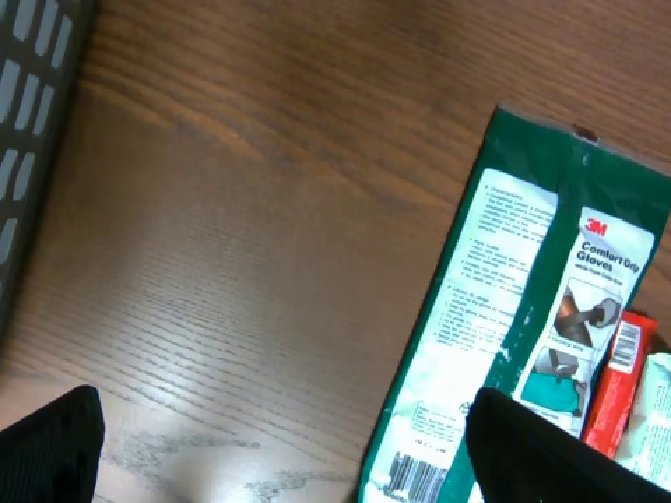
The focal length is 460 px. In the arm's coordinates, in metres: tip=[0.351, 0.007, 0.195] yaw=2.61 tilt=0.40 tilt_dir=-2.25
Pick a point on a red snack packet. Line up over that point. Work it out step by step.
Red snack packet: at (621, 375)
Where the gripper would land: (260, 282)
Offset right in the image ≈ 0.242 m
Offset up in the image ≈ -0.059 m
Image right, in the arm's axes = (cos(yaw), sin(yaw)) = (cos(2.61), sin(2.61)) = (-0.862, 0.507)
Image up, in the arm's axes = (-sin(yaw), cos(yaw)) = (-0.507, -0.862)
Move = offset right · image right + offset up · image up = 0.242 · (-0.862, 0.507) + (-0.059) · (-0.507, -0.862) = (-0.179, 0.174) m
New position = tip + move = (0.351, 0.007) + (-0.179, 0.174) = (0.172, 0.181) m
Distance to move = √((-0.179)² + 0.174²) = 0.250 m
Lined up already (within 0.02 m)? 0.250 ≥ 0.02, so no
